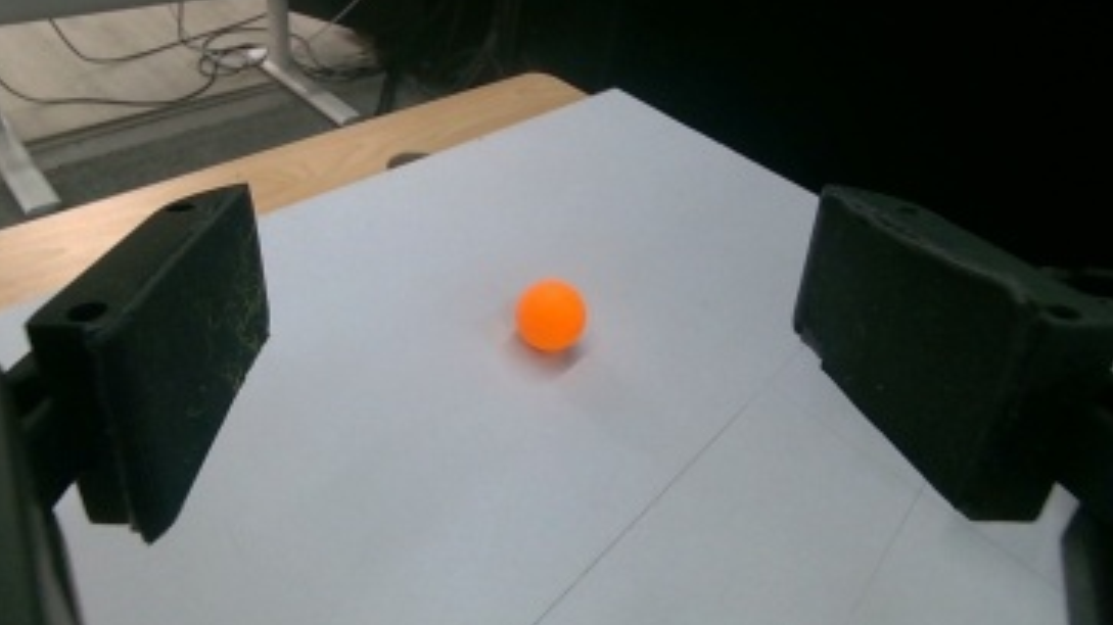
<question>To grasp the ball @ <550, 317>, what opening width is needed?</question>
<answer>1.5 inches.</answer>
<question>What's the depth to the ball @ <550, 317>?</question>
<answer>14.3 inches.</answer>
